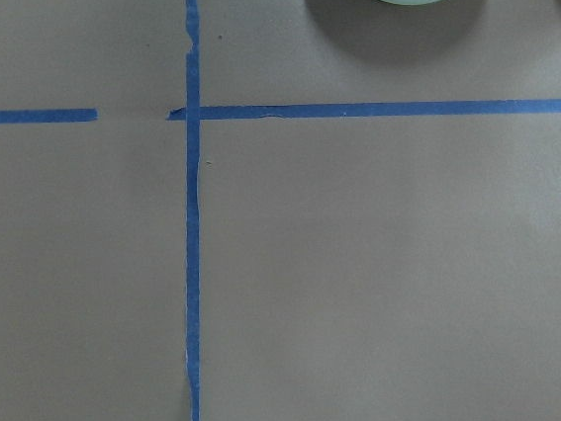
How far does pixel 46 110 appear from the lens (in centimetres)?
34.8

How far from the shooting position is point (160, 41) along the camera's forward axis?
34.6 centimetres

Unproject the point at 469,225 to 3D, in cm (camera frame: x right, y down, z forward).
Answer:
(14.0, 1.1, 33.4)

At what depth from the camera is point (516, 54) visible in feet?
1.104

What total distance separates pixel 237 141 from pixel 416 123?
13.3 cm

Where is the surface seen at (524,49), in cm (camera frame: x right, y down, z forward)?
(18.3, -12.1, 33.7)

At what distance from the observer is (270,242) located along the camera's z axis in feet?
1.114

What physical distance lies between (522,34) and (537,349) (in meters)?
0.235

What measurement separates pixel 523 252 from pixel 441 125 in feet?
0.367

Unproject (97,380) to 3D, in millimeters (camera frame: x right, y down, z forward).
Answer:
(-135, 126, 341)

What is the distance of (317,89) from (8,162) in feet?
0.780

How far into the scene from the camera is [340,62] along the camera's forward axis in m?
0.341

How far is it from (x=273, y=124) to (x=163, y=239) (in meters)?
0.119

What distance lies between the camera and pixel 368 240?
1.105 feet

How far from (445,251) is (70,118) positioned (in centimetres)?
29.7

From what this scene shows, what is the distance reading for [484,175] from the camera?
0.335m

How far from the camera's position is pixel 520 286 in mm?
332

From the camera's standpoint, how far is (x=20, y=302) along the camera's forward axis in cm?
34.5
